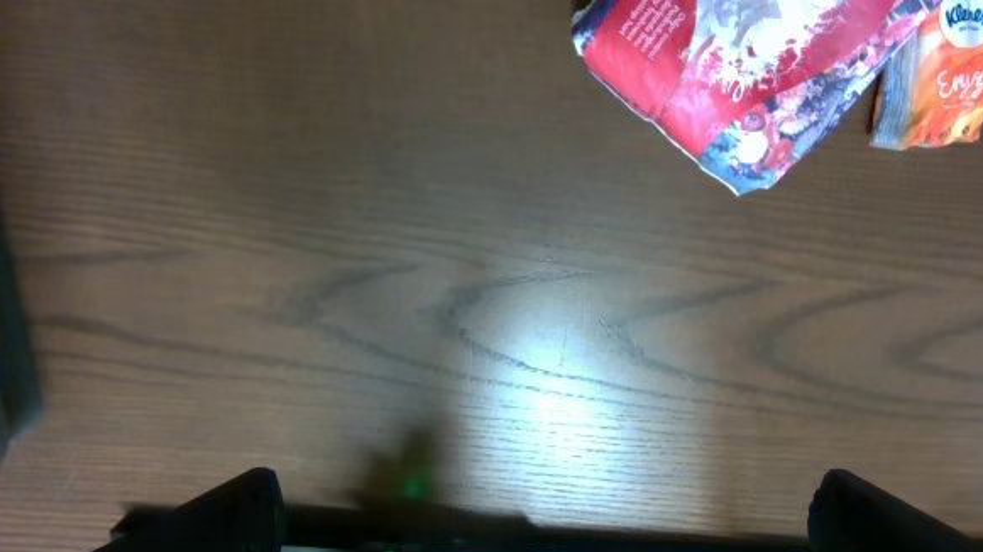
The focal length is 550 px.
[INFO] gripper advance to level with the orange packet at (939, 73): 0.22 m.
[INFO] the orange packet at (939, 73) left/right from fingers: 0.19 m right.
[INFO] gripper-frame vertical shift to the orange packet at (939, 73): 0.06 m up.
